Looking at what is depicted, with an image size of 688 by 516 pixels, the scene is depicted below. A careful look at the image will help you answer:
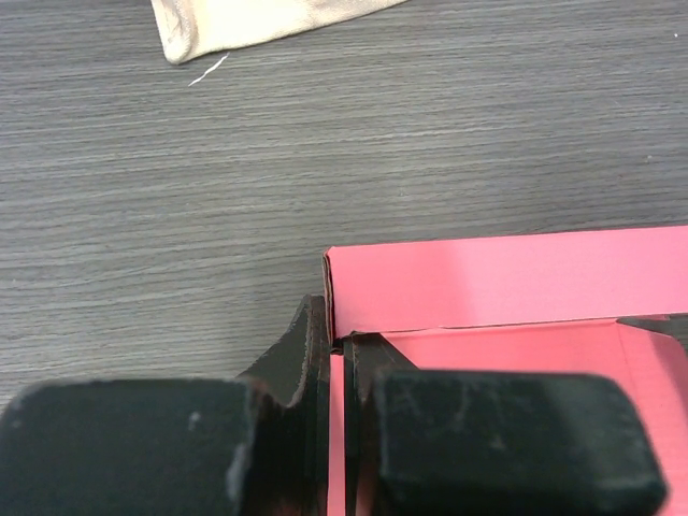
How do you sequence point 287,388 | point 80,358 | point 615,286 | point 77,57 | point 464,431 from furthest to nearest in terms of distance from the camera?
point 77,57, point 80,358, point 615,286, point 287,388, point 464,431

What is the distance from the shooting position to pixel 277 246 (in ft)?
0.618

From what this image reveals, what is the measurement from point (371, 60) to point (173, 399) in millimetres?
208

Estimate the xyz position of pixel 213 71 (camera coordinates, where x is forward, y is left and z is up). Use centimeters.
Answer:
(20.7, 6.5, 9.3)

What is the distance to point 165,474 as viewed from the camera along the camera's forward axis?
1.17 inches

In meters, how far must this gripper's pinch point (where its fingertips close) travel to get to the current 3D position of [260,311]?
0.047

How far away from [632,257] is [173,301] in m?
0.168

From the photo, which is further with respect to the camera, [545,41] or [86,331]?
[545,41]

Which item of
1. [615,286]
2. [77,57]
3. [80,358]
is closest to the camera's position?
[615,286]

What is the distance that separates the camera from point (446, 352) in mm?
174

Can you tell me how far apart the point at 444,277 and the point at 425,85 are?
0.437 ft

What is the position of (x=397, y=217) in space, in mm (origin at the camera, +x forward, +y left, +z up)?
(191, -24, 19)

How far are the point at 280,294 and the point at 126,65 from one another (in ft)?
0.458

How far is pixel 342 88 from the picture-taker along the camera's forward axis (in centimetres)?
20.5

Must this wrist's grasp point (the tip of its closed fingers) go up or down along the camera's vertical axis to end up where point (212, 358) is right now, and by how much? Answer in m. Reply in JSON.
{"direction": "down", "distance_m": 0.023}

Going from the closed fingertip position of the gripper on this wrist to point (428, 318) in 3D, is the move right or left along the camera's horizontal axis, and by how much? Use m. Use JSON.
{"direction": "right", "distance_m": 0.024}

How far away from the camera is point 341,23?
0.212 metres

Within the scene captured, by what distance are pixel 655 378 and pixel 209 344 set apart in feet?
0.613

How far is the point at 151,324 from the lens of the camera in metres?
0.181

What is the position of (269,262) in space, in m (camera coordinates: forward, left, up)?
(0.187, 0.033, -0.001)

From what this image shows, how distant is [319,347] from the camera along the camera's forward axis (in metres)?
0.100

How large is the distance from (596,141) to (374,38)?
0.390ft

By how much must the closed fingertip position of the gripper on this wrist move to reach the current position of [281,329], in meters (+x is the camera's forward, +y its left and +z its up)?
(0.032, 0.024, -0.011)

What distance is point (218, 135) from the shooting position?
0.200 meters

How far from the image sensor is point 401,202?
0.193m

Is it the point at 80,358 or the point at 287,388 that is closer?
the point at 287,388

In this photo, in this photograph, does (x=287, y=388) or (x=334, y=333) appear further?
(x=334, y=333)
